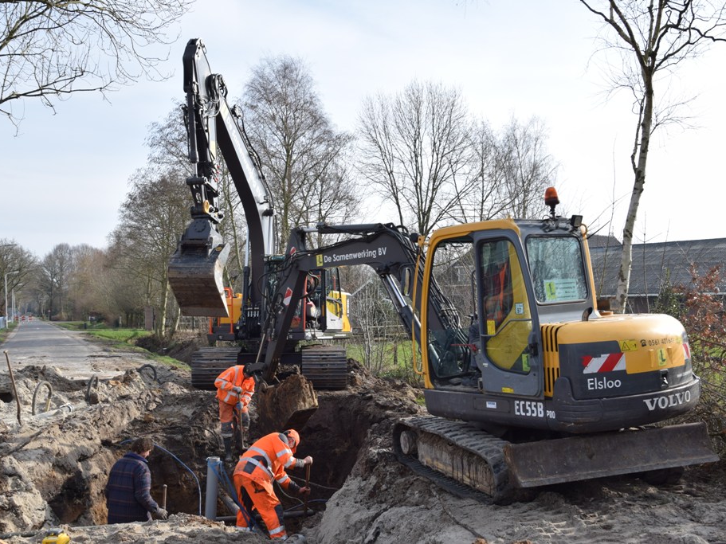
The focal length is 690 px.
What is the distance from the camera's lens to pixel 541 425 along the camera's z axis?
6008 millimetres

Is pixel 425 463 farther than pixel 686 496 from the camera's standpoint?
Yes

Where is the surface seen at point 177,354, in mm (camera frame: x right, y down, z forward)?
(-8486, 3787, 31585)

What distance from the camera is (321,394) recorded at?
524 inches

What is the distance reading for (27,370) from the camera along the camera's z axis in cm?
1655

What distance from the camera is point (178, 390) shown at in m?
14.4

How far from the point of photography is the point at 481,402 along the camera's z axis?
659cm

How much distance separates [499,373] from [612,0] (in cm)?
683

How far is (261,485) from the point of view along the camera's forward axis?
7.66m

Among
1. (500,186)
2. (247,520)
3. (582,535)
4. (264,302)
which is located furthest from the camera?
(500,186)

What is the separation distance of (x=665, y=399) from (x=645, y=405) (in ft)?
0.73

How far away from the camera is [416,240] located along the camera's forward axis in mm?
9065

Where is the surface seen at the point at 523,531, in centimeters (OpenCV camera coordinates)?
(128, 206, 550)

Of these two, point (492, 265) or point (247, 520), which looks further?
point (247, 520)

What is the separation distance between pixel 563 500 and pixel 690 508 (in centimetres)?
102

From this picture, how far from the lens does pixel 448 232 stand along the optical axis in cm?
690

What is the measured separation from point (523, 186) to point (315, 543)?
19.6 metres

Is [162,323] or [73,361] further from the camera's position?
[162,323]

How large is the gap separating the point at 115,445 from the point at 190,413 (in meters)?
1.95

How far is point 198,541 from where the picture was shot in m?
7.00

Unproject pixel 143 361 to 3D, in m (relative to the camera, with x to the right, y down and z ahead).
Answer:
(-8.17, 3.31, 25.66)

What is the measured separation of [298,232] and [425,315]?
209 inches

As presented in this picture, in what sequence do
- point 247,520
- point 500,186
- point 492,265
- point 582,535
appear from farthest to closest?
1. point 500,186
2. point 247,520
3. point 492,265
4. point 582,535
